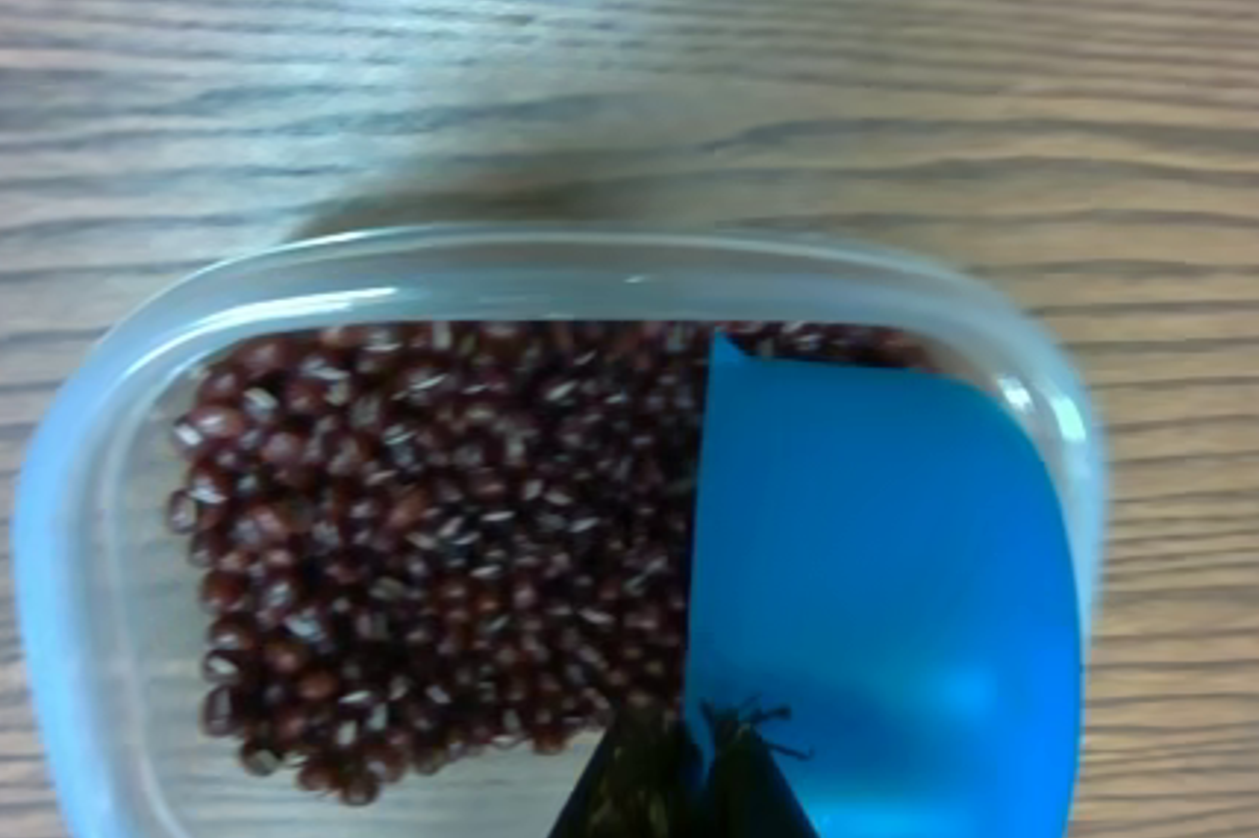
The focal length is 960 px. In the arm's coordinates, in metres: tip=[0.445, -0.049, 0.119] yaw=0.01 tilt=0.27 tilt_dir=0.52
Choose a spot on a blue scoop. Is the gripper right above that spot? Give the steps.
Blue scoop: pixel (907, 630)
Going straight down, the gripper lands at: (599, 476)
Offset right in the picture ≈ 0.026 m
Offset up in the picture ≈ 0.006 m (measured in the arm's xy plane; from this camera angle, the point appears below the landing spot)
Picture right, in the arm's axes = (cos(yaw), sin(yaw)) = (cos(0.01), sin(0.01)) = (1.000, 0.010)
Picture up, in the arm's axes = (-sin(yaw), cos(yaw)) = (-0.010, 1.000)
Move = offset right × picture right + offset up × picture up = 0.026 × (1.000, 0.010) + 0.006 × (-0.010, 1.000) = (0.026, 0.006) m
Target = tip + move = (0.445, -0.049) + (0.026, 0.006) = (0.471, -0.043) m
Distance to move = √(0.026² + 0.006²) = 0.027 m
Lined up (within 0.02 m)? 0.027 ≥ 0.02, so no
